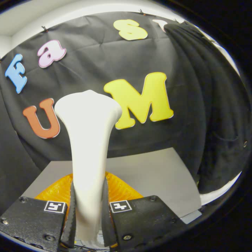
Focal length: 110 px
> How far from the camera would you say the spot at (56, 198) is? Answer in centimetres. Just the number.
6.0
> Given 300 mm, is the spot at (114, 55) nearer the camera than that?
no
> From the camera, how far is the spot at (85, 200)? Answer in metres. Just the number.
0.078
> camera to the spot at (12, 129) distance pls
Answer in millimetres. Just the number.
557
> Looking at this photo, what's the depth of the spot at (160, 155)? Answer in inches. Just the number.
16.4
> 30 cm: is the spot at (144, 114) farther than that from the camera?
yes
